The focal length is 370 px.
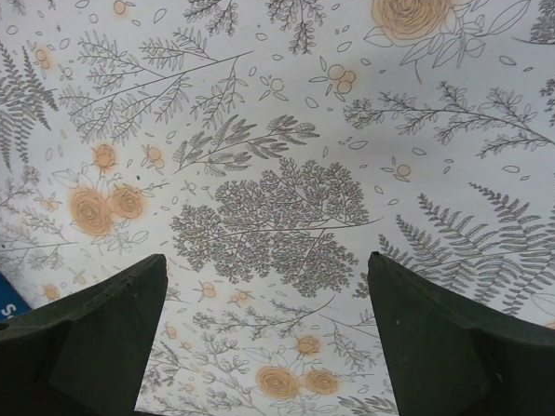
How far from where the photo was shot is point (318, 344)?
294mm

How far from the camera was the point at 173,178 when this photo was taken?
0.895ft

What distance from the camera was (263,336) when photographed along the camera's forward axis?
1.004ft

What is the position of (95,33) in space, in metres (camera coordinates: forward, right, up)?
(0.248, -0.125, 0.119)

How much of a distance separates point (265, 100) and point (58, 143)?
179 mm

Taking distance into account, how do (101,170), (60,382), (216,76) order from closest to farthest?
(60,382) → (216,76) → (101,170)

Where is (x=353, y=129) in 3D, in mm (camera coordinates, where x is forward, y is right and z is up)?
(227, 47, 48)

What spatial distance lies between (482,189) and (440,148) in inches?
1.40

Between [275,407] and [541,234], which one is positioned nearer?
[541,234]

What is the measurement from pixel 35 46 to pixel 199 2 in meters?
0.14

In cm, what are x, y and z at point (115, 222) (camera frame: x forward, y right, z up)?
(30.4, -13.6, -1.3)

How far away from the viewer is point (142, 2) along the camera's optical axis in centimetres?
23.2

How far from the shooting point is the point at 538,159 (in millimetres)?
206

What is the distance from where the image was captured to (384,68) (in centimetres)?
21.0

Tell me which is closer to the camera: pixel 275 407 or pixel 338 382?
pixel 338 382

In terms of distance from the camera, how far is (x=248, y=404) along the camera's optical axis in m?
0.34

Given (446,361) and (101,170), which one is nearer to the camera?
(446,361)

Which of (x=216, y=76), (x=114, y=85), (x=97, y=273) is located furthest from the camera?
(x=97, y=273)

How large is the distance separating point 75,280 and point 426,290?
0.34 metres

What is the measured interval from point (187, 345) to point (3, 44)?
0.940ft

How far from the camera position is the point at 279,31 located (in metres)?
0.22

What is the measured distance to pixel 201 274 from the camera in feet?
0.98

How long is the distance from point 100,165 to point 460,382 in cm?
28.5
